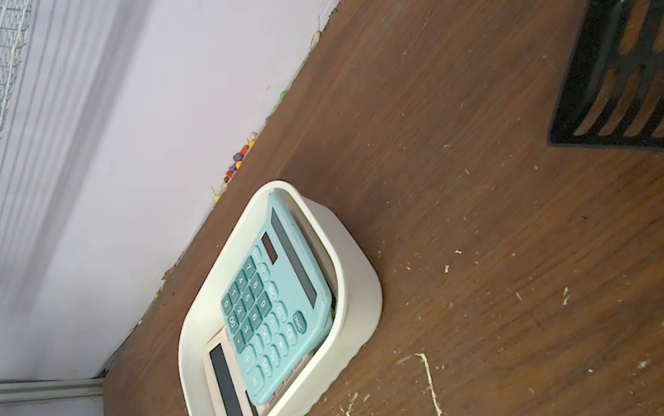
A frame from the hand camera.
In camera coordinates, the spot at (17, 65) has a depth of 27.9 centimeters.
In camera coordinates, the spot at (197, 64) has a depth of 46.5 centimeters.
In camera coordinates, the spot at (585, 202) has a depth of 25.4 centimeters.
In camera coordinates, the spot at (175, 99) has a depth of 48.1 centimeters.
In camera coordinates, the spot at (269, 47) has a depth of 48.1 centimeters.
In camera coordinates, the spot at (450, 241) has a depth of 30.7 centimeters.
